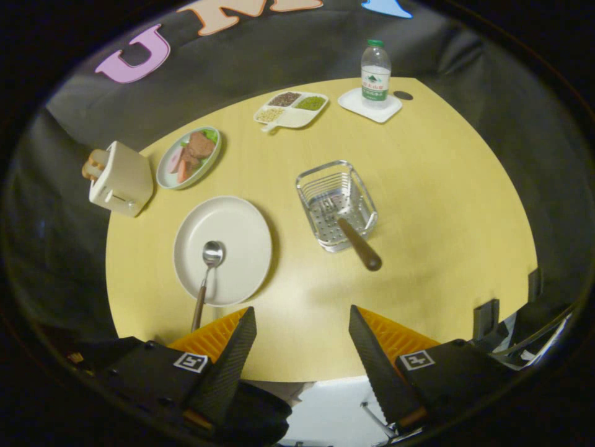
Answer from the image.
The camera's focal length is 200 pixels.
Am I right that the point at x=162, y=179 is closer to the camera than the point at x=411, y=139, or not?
Nope
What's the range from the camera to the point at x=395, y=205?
The point at x=395, y=205 has a depth from the camera of 308 millimeters.
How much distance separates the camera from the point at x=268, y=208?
Measured from the camera, the point at x=268, y=208 is 353 millimeters away.
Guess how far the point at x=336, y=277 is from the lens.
The z-distance from the camera to the point at x=336, y=277 is 288 millimeters.
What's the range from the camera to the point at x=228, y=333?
The estimated depth of the point at x=228, y=333 from the camera is 101 millimeters.
